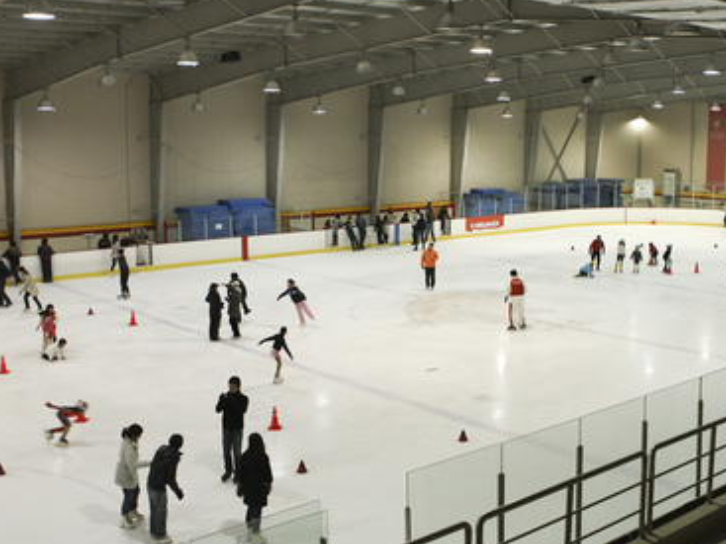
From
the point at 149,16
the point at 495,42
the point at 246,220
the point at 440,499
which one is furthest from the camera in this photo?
the point at 246,220

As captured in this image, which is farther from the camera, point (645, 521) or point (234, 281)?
point (234, 281)

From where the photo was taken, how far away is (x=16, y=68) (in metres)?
31.5

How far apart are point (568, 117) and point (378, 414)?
41816 millimetres

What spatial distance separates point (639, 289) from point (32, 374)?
16.0 metres

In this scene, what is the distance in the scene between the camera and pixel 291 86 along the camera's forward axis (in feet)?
123

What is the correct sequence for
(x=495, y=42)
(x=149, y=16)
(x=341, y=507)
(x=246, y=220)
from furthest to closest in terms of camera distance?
(x=246, y=220)
(x=495, y=42)
(x=149, y=16)
(x=341, y=507)

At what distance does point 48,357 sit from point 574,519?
1333 cm

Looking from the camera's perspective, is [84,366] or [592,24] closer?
[84,366]

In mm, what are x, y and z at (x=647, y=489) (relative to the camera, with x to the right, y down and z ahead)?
(2309, 1765, 6877)

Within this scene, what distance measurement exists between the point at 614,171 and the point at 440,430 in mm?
45757

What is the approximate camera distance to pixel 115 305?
75.5 ft

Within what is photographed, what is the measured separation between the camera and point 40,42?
28288 mm

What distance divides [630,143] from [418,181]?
722 inches

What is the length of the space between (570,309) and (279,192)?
1943cm

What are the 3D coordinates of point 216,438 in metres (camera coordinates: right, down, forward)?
(-2.07, 2.39, 12.91)

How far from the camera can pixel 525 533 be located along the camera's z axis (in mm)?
6161

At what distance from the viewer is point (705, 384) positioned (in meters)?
7.57

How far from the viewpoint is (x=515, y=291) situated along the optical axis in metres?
19.1

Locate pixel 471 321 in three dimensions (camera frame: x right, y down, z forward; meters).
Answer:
(2.60, 1.17, 20.47)

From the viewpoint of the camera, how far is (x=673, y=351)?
17.3m

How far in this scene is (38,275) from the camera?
89.8ft

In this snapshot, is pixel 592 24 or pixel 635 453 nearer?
pixel 635 453
